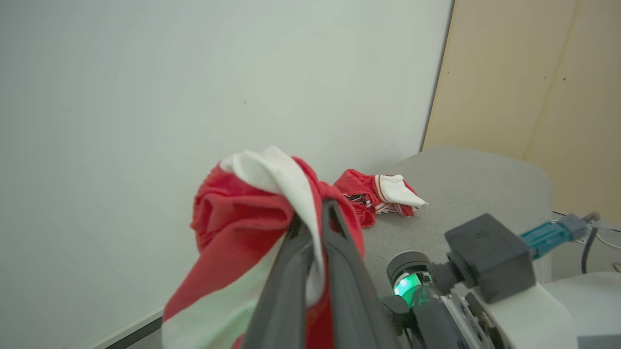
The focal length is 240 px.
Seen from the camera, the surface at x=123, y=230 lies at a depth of 52.8cm.
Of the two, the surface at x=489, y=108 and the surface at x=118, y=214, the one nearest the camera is the surface at x=118, y=214.
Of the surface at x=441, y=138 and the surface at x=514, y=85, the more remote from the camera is the surface at x=441, y=138.
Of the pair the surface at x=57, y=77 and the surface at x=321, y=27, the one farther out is the surface at x=321, y=27.
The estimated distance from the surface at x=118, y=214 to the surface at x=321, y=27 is 77.9cm.
